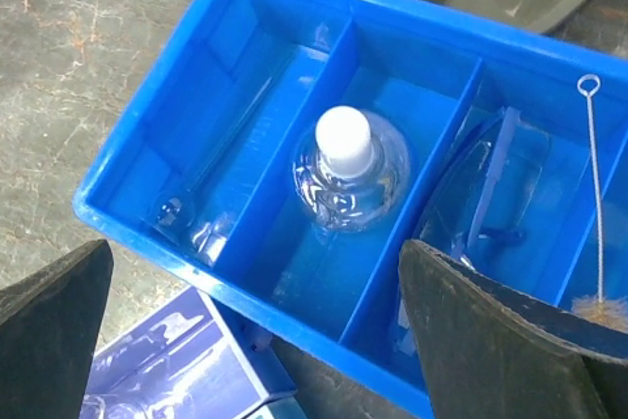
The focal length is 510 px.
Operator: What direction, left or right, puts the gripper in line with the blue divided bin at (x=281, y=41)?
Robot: right
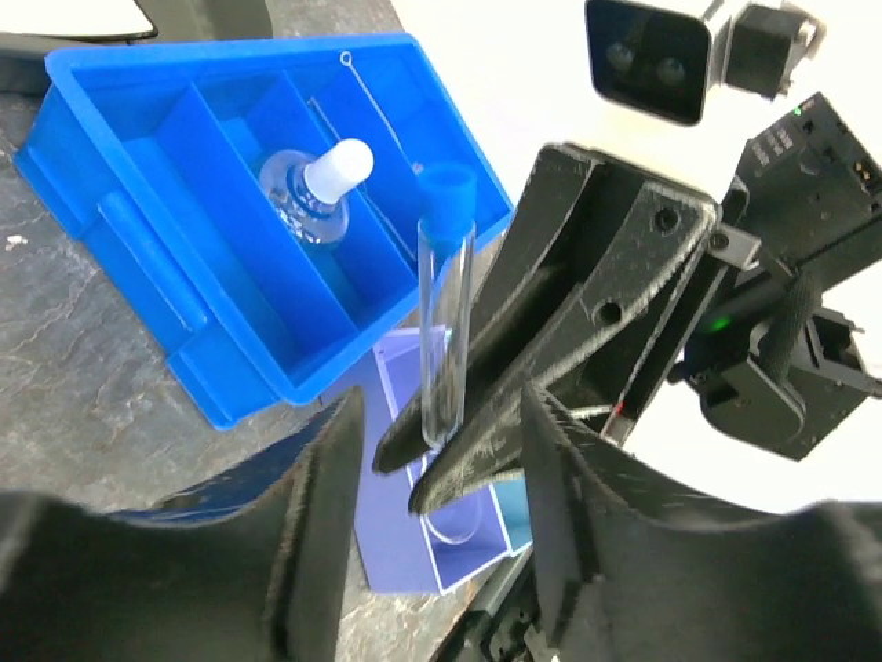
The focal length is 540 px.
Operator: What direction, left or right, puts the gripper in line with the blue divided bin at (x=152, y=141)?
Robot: left
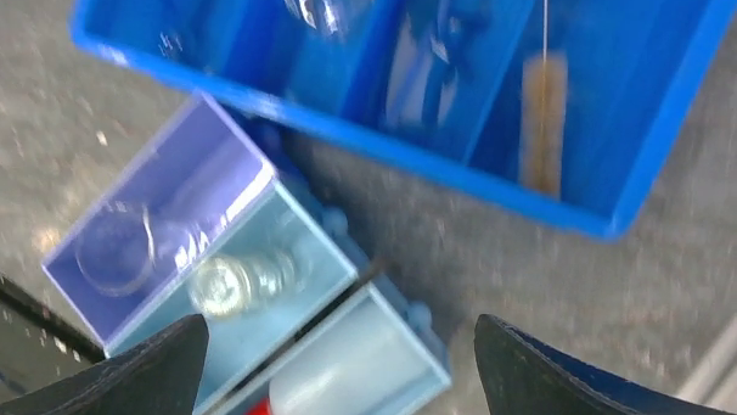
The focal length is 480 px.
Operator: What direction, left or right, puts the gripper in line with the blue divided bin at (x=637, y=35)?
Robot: right
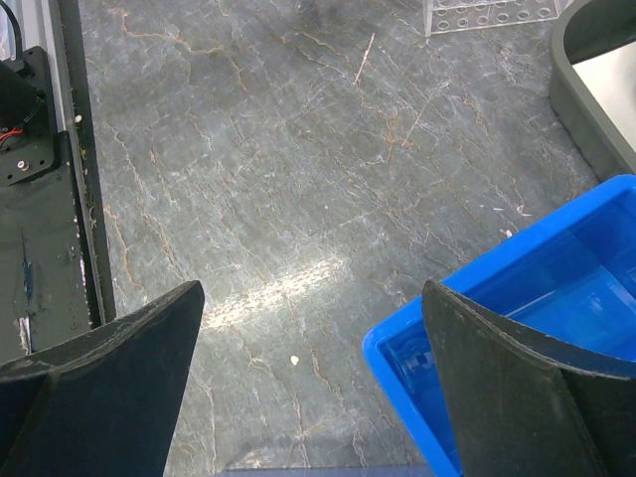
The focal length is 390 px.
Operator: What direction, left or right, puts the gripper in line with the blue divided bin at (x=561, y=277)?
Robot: right
